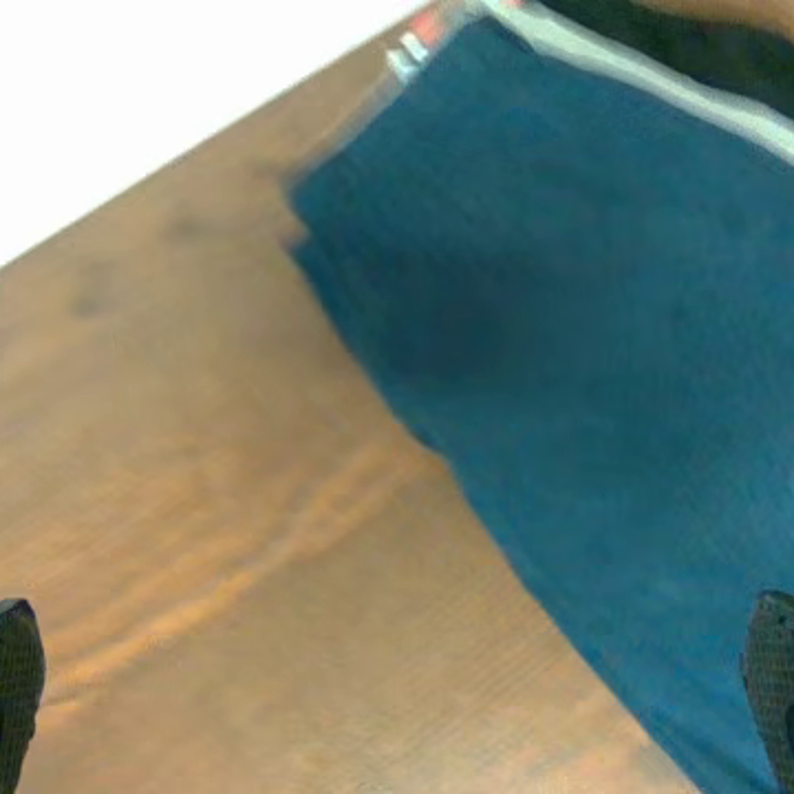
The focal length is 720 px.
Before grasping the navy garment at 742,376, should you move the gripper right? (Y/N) Y
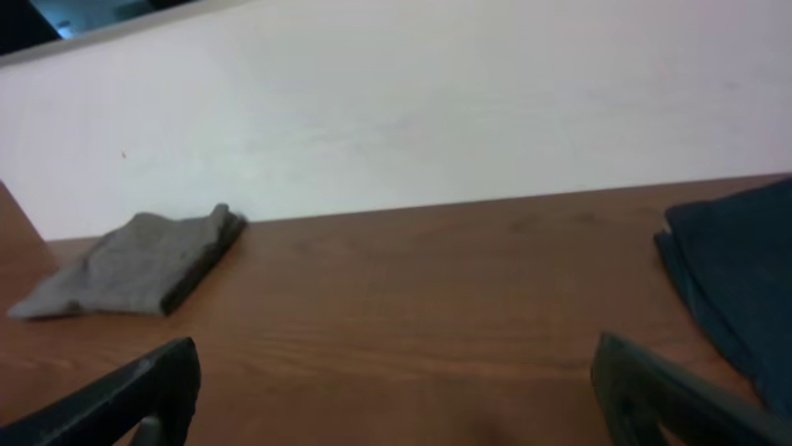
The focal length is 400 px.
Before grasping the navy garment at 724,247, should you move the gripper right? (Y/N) Y
